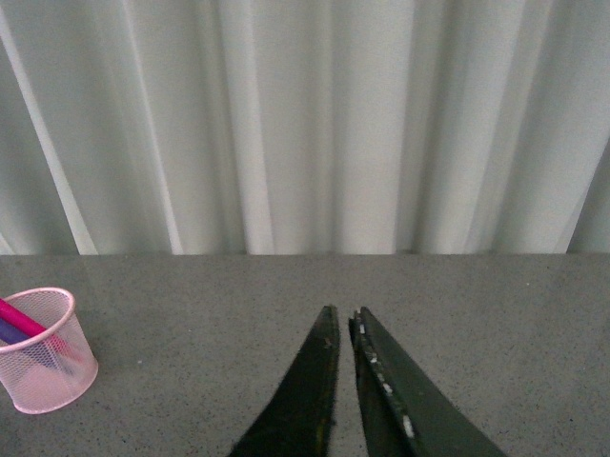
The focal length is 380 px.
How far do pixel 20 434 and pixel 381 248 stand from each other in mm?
521

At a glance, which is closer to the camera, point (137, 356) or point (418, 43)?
point (137, 356)

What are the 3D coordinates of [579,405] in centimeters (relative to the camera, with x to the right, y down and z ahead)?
(27.8, 17.6, 38.3)

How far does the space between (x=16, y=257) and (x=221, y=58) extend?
489mm

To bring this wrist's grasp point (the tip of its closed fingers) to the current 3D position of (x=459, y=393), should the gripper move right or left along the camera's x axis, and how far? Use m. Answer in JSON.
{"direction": "right", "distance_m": 0.155}

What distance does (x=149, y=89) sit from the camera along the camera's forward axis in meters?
0.50

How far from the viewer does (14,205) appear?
0.62m

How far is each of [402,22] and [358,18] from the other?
5.7 cm

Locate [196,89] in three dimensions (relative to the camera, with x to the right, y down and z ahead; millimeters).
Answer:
(-156, -206, 541)

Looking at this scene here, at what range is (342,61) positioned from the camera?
51.7 centimetres

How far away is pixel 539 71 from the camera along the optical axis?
0.53m

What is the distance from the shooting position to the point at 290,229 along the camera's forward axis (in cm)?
63.4

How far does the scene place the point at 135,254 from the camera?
2.132ft

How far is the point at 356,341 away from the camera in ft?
0.29

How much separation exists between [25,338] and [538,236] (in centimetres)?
72.8

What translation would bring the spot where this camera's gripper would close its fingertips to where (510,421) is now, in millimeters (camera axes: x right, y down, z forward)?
(193, 162, 268)

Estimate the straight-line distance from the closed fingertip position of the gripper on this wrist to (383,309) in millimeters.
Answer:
434

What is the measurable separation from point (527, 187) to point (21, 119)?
0.80m

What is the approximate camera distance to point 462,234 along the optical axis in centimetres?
62.3

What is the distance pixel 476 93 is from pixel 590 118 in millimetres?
165

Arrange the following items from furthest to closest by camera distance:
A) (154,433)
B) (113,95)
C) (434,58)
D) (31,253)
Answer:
1. (31,253)
2. (113,95)
3. (434,58)
4. (154,433)

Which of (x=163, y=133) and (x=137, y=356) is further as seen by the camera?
(x=163, y=133)

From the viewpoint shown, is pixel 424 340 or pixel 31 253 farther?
pixel 31 253

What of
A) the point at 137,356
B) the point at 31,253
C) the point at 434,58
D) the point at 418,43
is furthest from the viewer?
the point at 31,253

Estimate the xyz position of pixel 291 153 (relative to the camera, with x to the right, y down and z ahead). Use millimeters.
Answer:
(-22, -118, 566)

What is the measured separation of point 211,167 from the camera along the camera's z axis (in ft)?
1.99

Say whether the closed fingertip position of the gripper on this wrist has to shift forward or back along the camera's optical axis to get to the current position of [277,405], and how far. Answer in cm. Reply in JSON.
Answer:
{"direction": "back", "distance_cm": 3.5}
